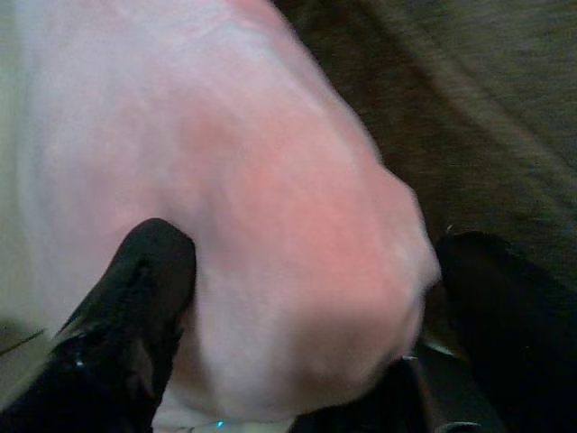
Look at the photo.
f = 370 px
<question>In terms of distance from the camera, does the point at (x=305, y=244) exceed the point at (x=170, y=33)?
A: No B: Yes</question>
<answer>A</answer>
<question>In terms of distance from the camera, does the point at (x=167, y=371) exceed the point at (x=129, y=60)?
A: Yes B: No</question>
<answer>B</answer>
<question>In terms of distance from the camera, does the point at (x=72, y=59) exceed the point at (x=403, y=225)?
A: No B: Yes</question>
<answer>B</answer>
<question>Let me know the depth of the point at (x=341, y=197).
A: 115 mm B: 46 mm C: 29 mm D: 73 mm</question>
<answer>D</answer>
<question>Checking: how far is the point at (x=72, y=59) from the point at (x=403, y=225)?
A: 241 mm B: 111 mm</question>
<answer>B</answer>
